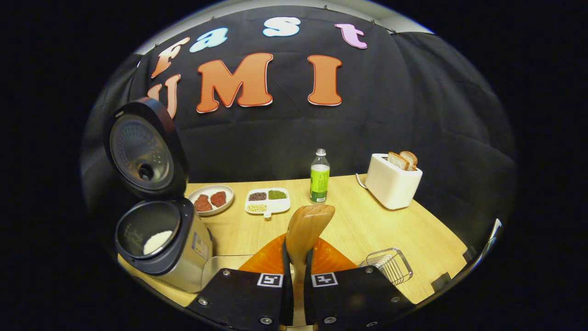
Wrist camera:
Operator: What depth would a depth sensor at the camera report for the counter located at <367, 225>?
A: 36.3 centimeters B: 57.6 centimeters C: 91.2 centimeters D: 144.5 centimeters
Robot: A: 36.3 centimeters
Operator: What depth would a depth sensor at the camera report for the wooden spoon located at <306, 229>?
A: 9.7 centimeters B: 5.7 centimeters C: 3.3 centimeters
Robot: A: 9.7 centimeters
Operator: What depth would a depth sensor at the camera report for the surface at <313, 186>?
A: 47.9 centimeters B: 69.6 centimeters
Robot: A: 47.9 centimeters
